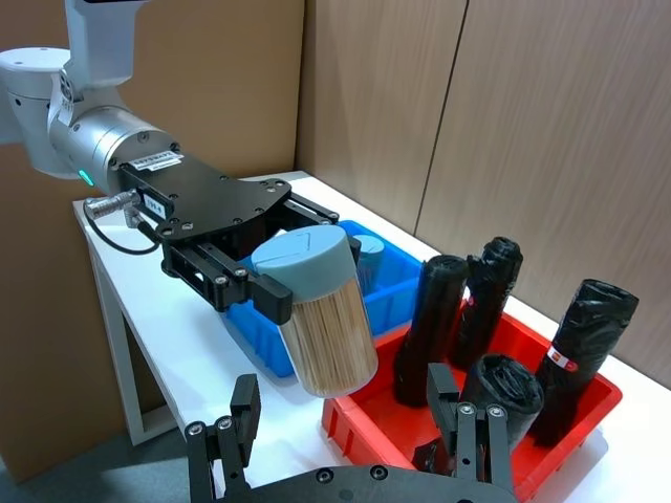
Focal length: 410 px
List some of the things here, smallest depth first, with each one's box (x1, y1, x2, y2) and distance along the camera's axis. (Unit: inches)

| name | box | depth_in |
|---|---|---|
| blue lidded container | [252, 225, 377, 398] | 8.0 |
| black plastic bag roll | [459, 354, 543, 451] | 9.9 |
| red plastic bin | [322, 313, 622, 502] | 12.5 |
| black plastic bag roll | [533, 279, 638, 446] | 13.6 |
| black plastic bag roll | [393, 255, 469, 407] | 13.9 |
| black plastic bag roll | [447, 237, 523, 371] | 16.3 |
| blue plastic bin | [222, 221, 421, 377] | 19.6 |
| blue lidded container | [354, 234, 385, 296] | 21.0 |

